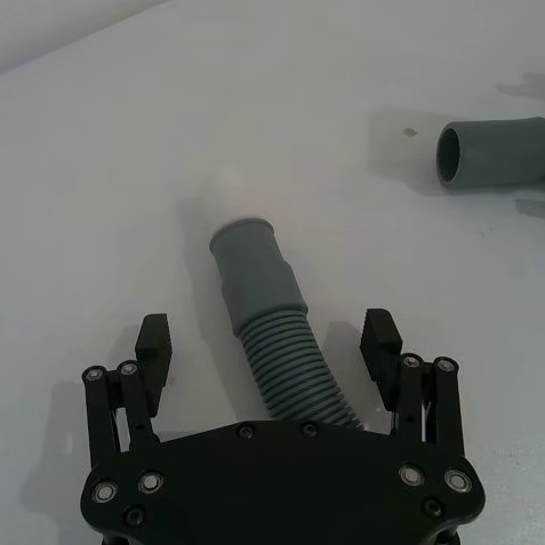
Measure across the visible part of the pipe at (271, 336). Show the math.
Physical span ≈ 2.1 cm
Endpoints: (243, 349), (308, 320)
Span in pixels = √((308 - 243)² + (349 - 320)²) = 71 px
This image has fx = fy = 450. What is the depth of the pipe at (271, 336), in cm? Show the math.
Depth = focal length · physical span / span in pixels = 450 · 2.1 / 71 = 13.3 cm
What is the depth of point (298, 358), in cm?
12.2
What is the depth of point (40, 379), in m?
0.13
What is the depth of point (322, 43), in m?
0.23
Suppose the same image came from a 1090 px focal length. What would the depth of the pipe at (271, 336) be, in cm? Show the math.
Depth = focal length · physical span / span in pixels = 1090 · 2.1 / 71 = 32.2 cm
